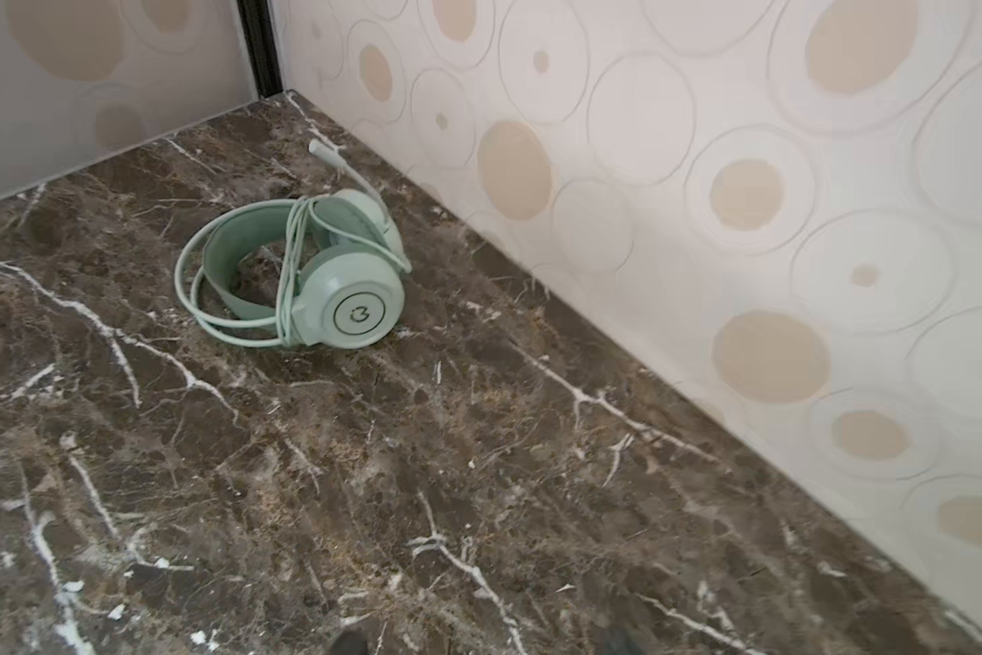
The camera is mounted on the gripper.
One statement says the green headset is right of the image centre; another says it is left. Which should be rejected, the second or the first?
the first

If motion from the marble's position to the green headset's position continued one more equal step, would it end up to the left or right of the green headset?
right

Answer true or false: in the wrist camera view, the gripper is to the right of the marble.
true

In pixel coordinates where y counts downward from the top row, which of the marble or the green headset has the larger y value?
the marble

